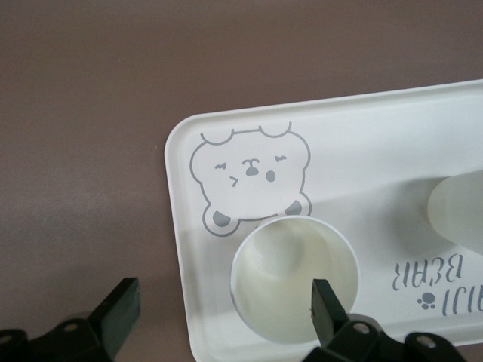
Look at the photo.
Vertical misalignment, gripper frame, to the tray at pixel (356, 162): how much and which way (mm)? Answer: Up 73 mm
State the lateral offset of the tray with respect to the gripper tips. [mm] Answer: Right 108 mm
The white cup at pixel (290, 252) sits on which side of the fingers, left or right? Answer: Right
What's the forward offset of the white cup at pixel (290, 252) from the fingertips along the tool axis (mm)? Answer: About 88 mm
How far forward is the tray, measured from the fingertips along where the gripper points (mm)? Answer: About 97 mm
